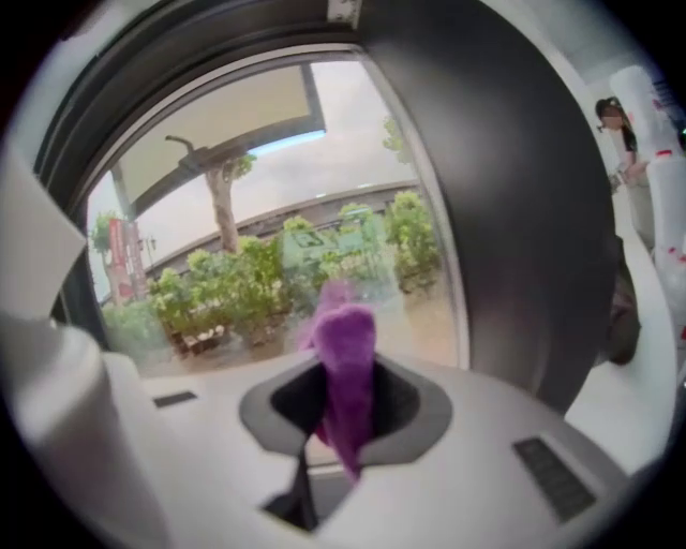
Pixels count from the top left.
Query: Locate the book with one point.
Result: Not in this picture.
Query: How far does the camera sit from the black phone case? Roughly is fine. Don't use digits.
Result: Not in frame.
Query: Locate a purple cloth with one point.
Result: (347, 341)
